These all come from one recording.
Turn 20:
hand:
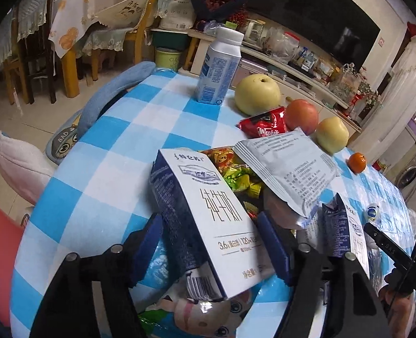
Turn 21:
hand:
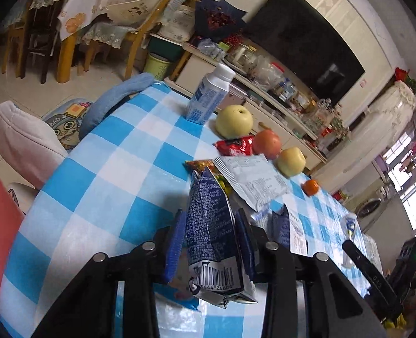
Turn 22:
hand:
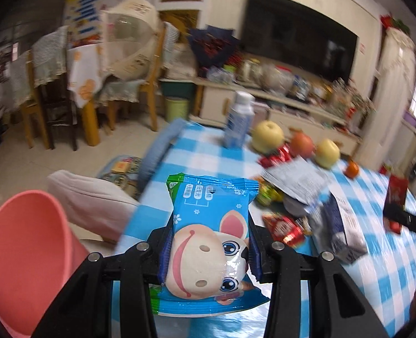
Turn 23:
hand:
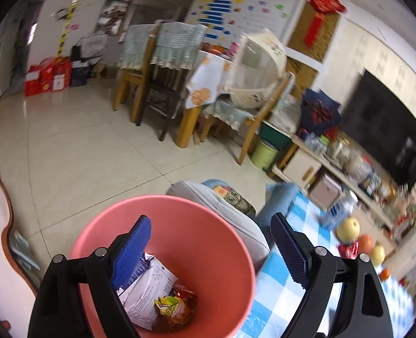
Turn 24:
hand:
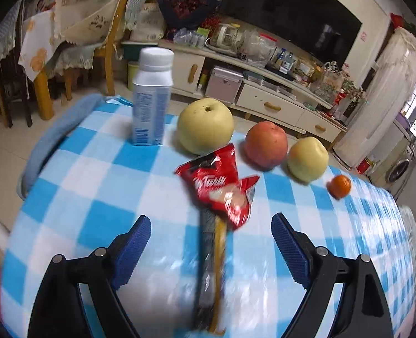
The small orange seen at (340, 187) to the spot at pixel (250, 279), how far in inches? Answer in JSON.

{"value_in": 10.6}

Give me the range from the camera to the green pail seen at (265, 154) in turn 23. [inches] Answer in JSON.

{"value_in": 60.0}

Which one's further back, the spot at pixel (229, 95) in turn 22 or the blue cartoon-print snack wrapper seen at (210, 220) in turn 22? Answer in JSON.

{"value": "spot at pixel (229, 95) in turn 22"}

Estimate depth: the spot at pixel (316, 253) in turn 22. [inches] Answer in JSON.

{"value_in": 7.8}

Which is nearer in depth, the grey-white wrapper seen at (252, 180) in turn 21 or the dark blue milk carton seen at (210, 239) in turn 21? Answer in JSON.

{"value": "dark blue milk carton"}

